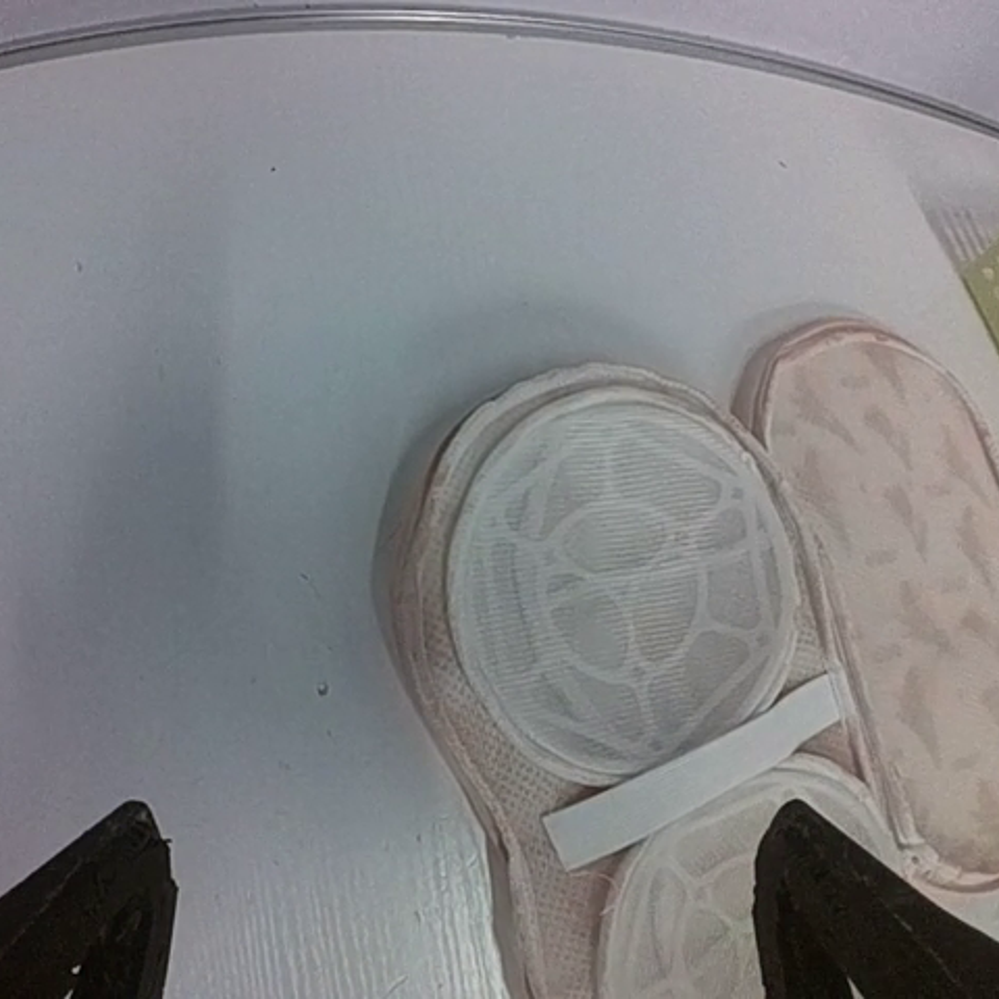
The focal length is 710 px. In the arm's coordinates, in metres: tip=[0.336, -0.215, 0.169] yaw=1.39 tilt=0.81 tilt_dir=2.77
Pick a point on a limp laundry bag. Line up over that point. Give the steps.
Limp laundry bag: pixel (962, 656)
Where the gripper would land: (381, 784)
Error right in the picture ≈ 0.286 m
Error up in the picture ≈ 0.038 m
Picture right, in the arm's axes = (cos(yaw), sin(yaw)) = (cos(1.39), sin(1.39)) = (0.180, 0.984)
Picture up, in the arm's axes = (-sin(yaw), cos(yaw)) = (-0.984, 0.180)
Move = error right * picture right + error up * picture up = 0.286 * (0.180, 0.984) + 0.038 * (-0.984, 0.180) = (0.014, 0.288) m
Target = tip + move = (0.336, -0.215) + (0.014, 0.288) = (0.350, 0.073) m
Distance to move = sqrt(0.014^2 + 0.288^2) = 0.288 m
Lined up before moving (within 0.02 m)? 0.288 >= 0.02, so no
